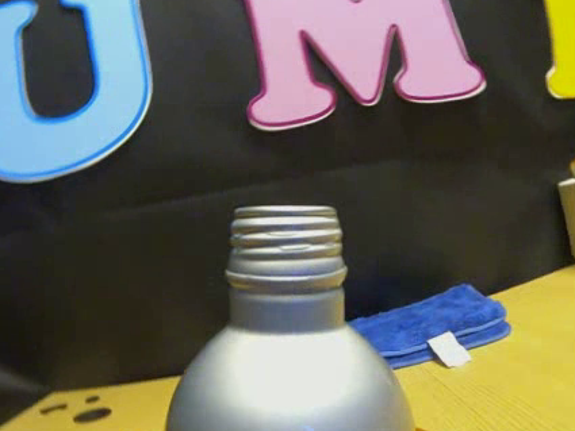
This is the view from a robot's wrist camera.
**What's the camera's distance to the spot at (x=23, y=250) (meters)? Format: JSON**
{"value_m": 0.530}

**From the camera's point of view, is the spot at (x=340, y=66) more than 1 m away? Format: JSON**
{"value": false}

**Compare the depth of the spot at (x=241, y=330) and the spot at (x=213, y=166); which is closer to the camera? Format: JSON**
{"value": "spot at (x=241, y=330)"}

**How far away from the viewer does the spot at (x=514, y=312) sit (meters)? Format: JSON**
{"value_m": 0.520}

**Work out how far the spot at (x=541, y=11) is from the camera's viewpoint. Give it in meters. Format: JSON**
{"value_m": 0.578}

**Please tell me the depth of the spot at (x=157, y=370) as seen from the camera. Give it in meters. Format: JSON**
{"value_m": 0.575}

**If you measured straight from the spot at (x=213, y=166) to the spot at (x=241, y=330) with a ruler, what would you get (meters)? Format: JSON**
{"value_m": 0.482}

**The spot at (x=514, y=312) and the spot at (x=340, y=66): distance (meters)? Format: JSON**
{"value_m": 0.453}

